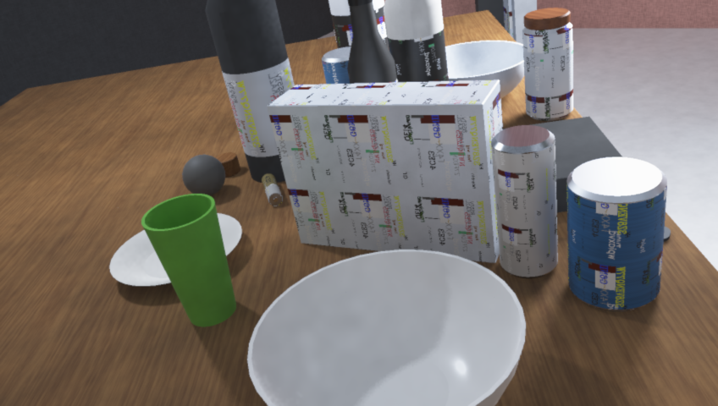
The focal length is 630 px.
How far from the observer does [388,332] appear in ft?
1.737

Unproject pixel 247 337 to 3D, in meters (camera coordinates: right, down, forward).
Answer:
(-0.102, 0.123, 0.575)

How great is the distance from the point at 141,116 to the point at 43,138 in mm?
190

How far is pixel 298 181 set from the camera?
0.662m

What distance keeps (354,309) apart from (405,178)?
142 millimetres

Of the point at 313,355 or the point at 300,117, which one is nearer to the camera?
the point at 313,355

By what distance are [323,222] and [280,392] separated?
0.250 metres

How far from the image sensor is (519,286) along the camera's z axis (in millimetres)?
574

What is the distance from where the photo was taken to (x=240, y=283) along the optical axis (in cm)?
65.5

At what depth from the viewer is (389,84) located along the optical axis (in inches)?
24.54

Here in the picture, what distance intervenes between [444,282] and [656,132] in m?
2.065

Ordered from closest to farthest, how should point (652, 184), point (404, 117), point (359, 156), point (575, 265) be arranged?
point (652, 184) → point (575, 265) → point (404, 117) → point (359, 156)

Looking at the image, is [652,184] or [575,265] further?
[575,265]

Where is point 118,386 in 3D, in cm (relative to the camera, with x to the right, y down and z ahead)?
(-20.9, 15.9, 54.5)

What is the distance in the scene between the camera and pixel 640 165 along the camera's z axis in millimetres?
507

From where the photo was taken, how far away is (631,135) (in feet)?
7.551

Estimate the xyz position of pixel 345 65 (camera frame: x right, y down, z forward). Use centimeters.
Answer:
(-2.0, -19.7, 90.4)

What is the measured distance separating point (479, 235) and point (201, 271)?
26.2cm

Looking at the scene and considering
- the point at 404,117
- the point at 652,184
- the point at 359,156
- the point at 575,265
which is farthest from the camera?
the point at 359,156

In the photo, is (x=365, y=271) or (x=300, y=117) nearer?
(x=365, y=271)

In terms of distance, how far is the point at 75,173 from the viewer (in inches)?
40.16

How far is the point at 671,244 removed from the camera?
0.590 meters

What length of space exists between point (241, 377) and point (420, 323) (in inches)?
6.17
